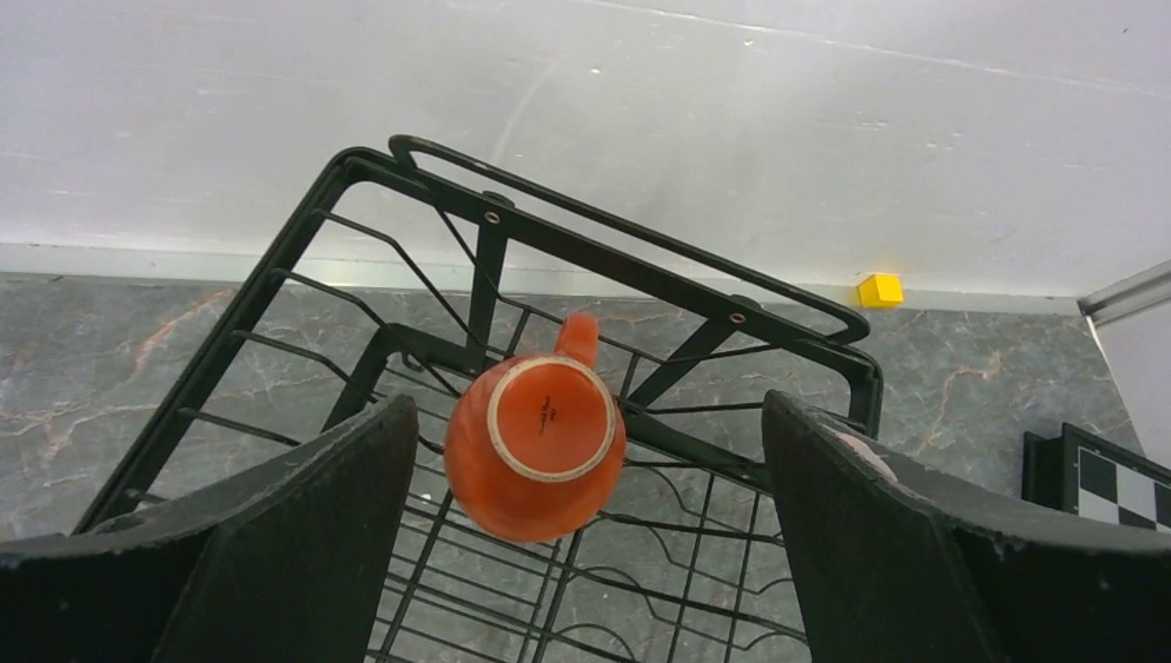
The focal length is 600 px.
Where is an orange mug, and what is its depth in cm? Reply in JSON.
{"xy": [535, 445], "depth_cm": 17.2}
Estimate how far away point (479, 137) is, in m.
0.346
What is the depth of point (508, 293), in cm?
46.3
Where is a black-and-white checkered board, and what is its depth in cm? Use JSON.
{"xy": [1124, 497], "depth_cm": 47.2}
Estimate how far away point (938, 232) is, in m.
0.474
